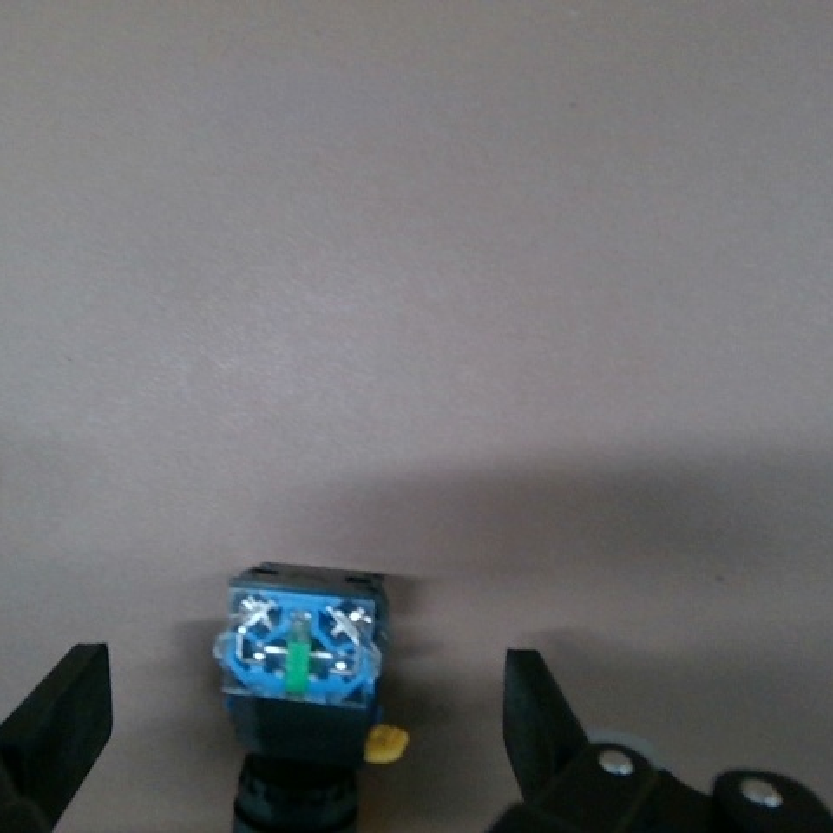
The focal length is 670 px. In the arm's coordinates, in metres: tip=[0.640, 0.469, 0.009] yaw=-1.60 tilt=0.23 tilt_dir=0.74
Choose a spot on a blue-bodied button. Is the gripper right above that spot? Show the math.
Blue-bodied button: pixel (302, 651)
Where the gripper would land: (314, 663)
Gap right in the picture ≈ 0.003 m
Gap up in the picture ≈ 0.010 m
Picture right, in the arm's axes = (cos(yaw), sin(yaw)) = (cos(-1.60), sin(-1.60)) = (-0.029, -1.000)
Picture up, in the arm's axes = (-sin(yaw), cos(yaw)) = (1.000, -0.029)
Move = gap right × picture right + gap up × picture up = 0.003 × (-0.029, -1.000) + 0.010 × (1.000, -0.029) = (0.010, -0.003) m
Target = tip + move = (0.640, 0.469) + (0.010, -0.003) = (0.650, 0.466) m
Distance to move = √(0.010² + (-0.003)²) = 0.010 m
Lined up (within 0.02 m)? 0.010 < 0.02, so yes
